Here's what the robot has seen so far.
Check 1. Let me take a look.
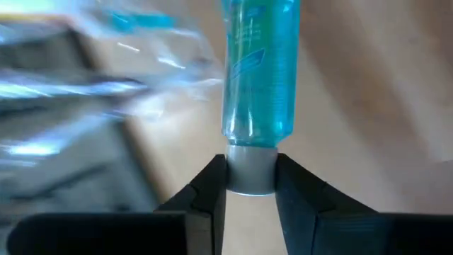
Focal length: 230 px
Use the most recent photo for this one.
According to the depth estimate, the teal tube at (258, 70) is 3.5 inches from the camera.
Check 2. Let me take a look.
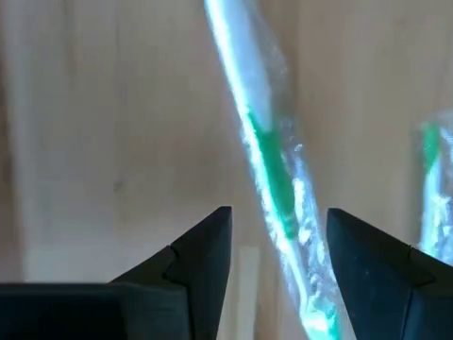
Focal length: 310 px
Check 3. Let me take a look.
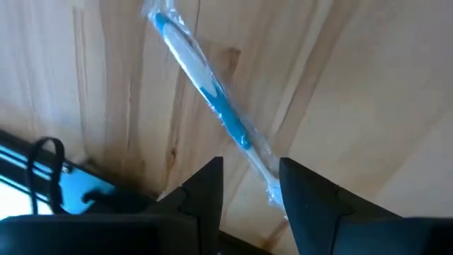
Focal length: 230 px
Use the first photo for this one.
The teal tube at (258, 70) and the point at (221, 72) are 6.6 inches apart.
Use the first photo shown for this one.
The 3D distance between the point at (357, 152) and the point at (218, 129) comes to 5.9 inches.
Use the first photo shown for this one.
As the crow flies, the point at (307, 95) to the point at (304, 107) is 0.4 inches.
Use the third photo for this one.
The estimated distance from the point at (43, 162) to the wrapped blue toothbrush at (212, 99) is 8.4 inches.
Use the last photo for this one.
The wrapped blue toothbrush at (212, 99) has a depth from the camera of 6.9 inches.
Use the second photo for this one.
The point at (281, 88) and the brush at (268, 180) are 1.4 inches apart.
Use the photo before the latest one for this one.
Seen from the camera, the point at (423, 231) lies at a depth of 6.3 inches.
